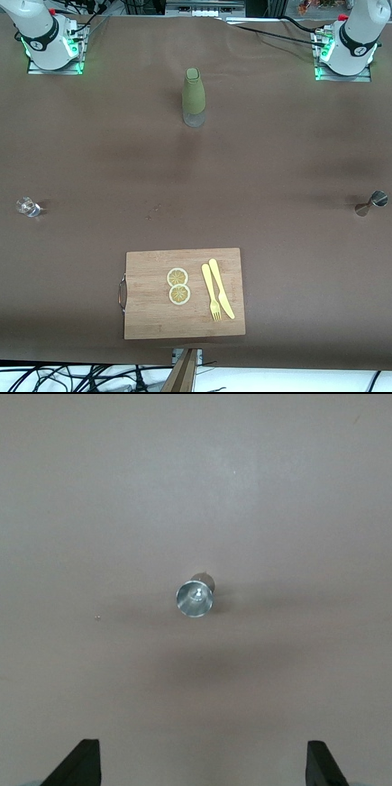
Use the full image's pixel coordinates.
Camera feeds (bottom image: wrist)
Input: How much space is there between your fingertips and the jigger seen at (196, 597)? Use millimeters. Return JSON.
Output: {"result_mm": 314}
